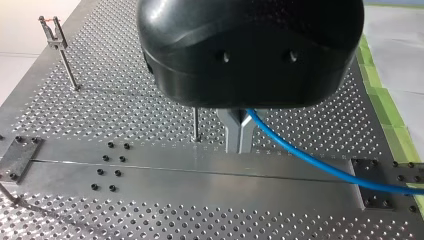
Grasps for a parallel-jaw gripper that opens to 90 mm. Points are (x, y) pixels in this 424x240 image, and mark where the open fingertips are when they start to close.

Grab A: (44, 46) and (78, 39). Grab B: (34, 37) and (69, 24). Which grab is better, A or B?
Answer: B

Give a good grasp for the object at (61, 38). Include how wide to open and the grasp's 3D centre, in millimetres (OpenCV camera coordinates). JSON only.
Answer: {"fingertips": [[36, 33], [69, 27]], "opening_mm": 57, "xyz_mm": [-299, -183, 562]}

